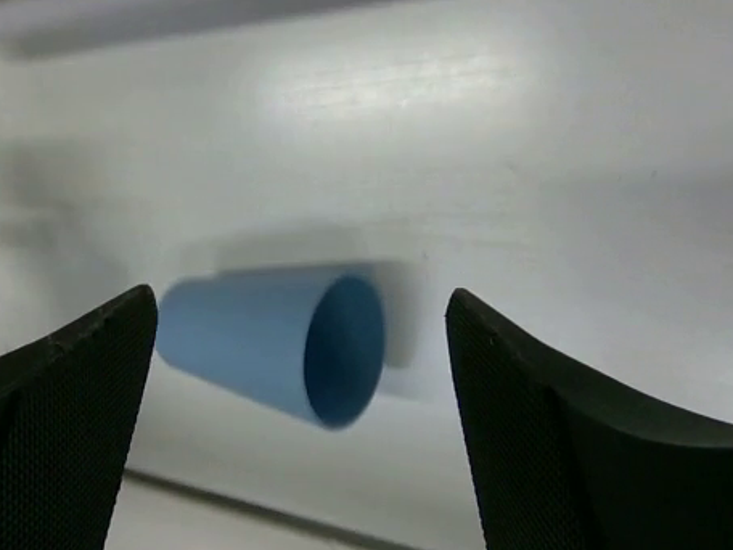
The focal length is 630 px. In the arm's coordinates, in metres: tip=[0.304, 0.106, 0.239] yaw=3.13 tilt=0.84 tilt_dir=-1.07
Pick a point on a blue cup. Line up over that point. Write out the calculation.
Blue cup: pixel (286, 338)
Where the gripper would land: (509, 194)
Error right in the image ≈ -0.095 m
Error up in the image ≈ -0.074 m
Image right, in the arm's axes = (cos(yaw), sin(yaw)) = (cos(3.13), sin(3.13)) = (-1.000, 0.012)
Image up, in the arm's axes = (-sin(yaw), cos(yaw)) = (-0.012, -1.000)
Move = error right · image right + error up · image up = -0.095 · (-1.000, 0.012) + (-0.074) · (-0.012, -1.000) = (0.096, 0.073) m
Target = tip + move = (0.304, 0.106) + (0.096, 0.073) = (0.400, 0.179) m
Length of the move = √(0.096² + 0.073²) = 0.121 m
Lined up before moving (within 0.02 m)? 0.121 ≥ 0.02, so no
